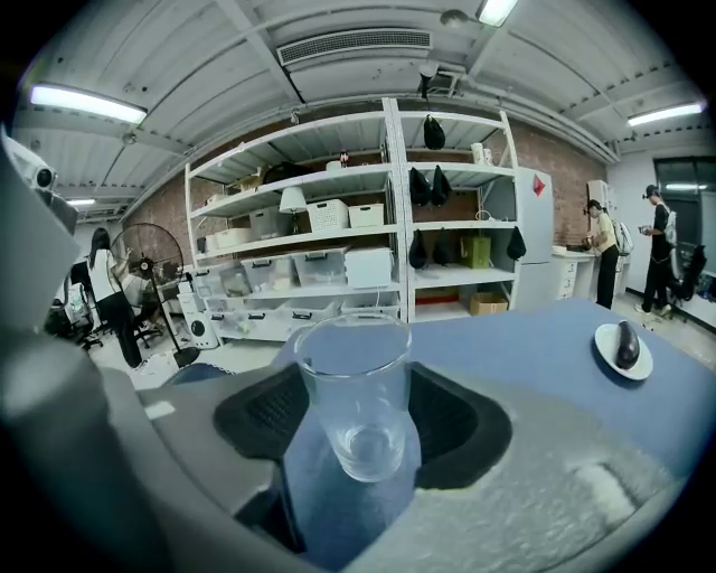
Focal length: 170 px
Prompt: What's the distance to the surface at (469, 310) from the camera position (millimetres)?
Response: Estimated at 1460 mm.

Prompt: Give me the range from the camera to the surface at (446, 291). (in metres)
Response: Its depth is about 1.719 m.

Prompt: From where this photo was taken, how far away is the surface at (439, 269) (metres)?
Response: 1.451 m, roughly.

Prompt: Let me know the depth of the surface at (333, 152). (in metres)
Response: Approximately 1.458 m.

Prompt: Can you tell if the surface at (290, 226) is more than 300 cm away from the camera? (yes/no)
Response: No.

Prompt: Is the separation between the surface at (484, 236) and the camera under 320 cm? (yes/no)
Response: Yes.

